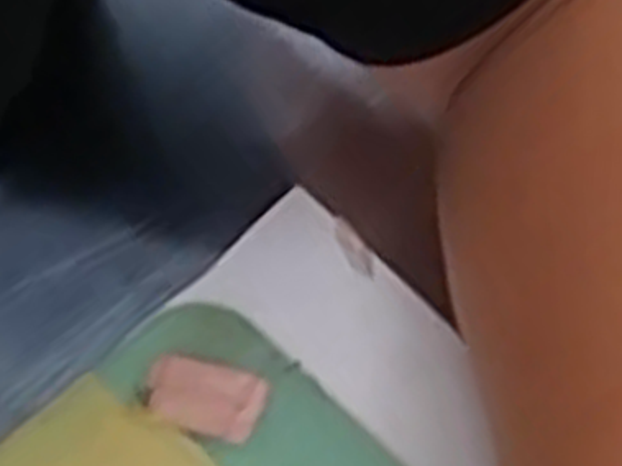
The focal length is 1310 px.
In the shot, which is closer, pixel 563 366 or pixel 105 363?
pixel 563 366

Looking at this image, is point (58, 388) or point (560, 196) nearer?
point (560, 196)

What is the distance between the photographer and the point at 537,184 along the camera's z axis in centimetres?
32.7

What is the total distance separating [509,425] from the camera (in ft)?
1.04

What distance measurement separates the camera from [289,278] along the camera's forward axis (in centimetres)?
37.8

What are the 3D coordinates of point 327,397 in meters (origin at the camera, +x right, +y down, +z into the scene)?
(0.004, 0.046, 0.363)

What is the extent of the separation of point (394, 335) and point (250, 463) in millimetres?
57

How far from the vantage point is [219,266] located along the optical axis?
14.88 inches

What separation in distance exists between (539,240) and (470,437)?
6.7cm

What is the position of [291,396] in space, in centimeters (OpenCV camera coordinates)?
(-0.5, 4.5, 36.0)

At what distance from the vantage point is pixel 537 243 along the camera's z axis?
0.32 m

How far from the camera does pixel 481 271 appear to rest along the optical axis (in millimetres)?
336

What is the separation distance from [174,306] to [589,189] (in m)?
0.12

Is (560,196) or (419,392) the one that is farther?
(419,392)

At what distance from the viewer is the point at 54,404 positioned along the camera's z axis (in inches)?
14.00

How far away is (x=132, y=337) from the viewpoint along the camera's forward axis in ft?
1.20

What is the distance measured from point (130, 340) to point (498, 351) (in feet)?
0.34

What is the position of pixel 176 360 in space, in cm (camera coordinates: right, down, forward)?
(-3.7, 3.5, 35.9)

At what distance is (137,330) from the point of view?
368 millimetres

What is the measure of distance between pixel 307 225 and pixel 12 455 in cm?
10.7
